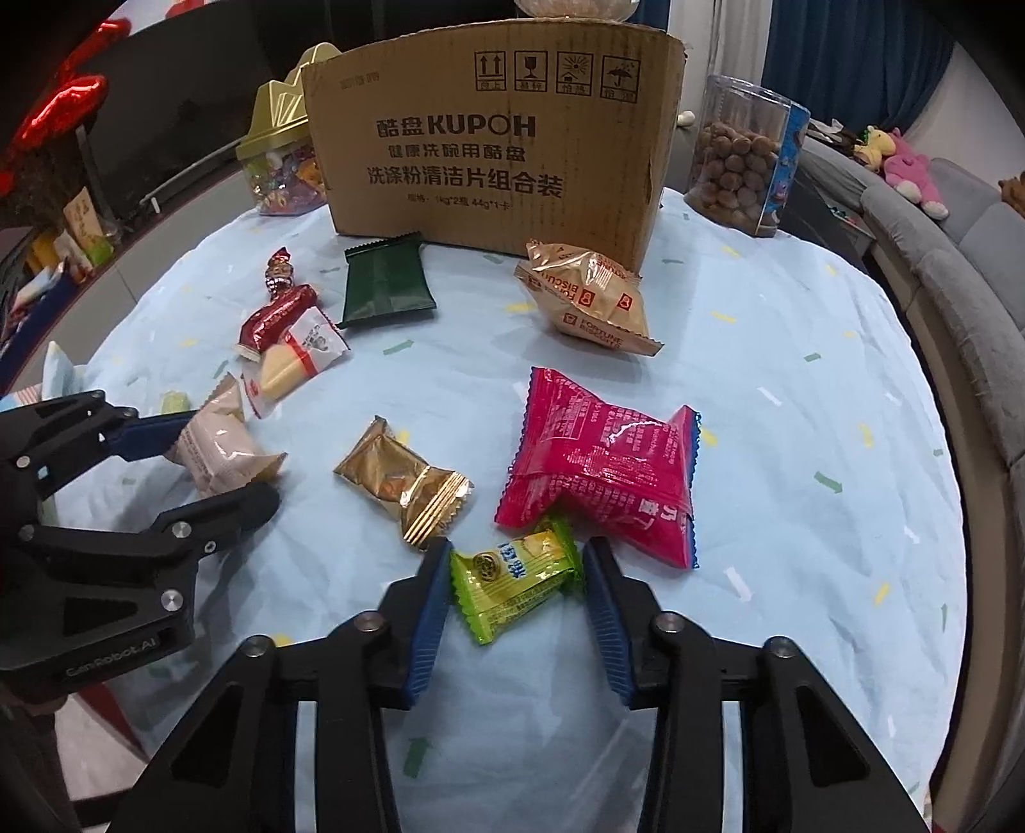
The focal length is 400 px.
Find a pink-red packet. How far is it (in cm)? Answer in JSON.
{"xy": [603, 462], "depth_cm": 11.6}
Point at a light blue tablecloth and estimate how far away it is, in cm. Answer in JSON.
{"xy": [801, 398], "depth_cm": 16.3}
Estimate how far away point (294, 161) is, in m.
0.27
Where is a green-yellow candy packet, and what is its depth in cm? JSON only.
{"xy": [516, 587], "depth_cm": 10.6}
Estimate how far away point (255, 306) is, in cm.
21.6
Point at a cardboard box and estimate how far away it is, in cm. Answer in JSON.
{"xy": [494, 135], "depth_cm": 16.2}
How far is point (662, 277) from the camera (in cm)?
21.8
